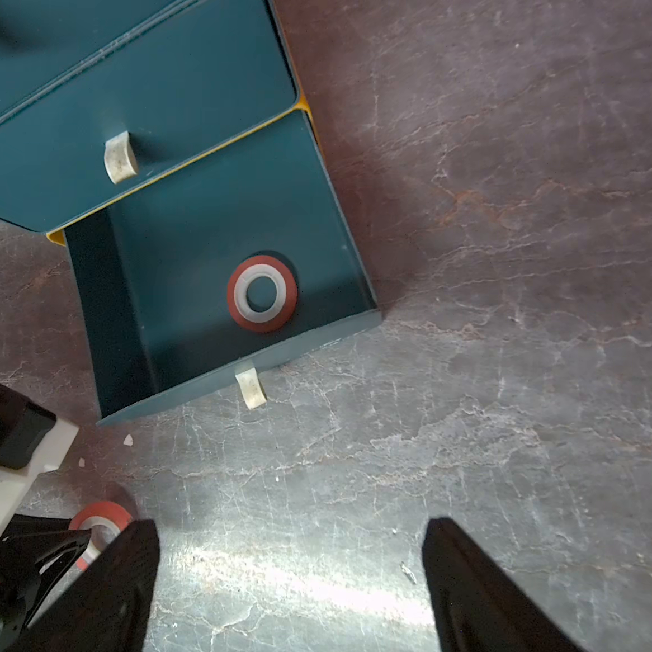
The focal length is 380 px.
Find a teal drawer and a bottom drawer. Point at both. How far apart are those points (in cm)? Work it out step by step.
Teal drawer: at (197, 80), depth ≈ 17.5 cm
Bottom drawer: at (159, 250), depth ≈ 31.0 cm
Difference in the image plane ≈ 7.8 cm
Depth difference = 31.0 - 17.5 = 13.5 cm
Distance = √(difference in the image plane² + depth difference²) = √(7.8² + 13.5²) = 15.6 cm
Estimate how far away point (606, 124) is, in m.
0.232
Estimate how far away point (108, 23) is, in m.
0.143
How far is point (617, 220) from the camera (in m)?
0.224
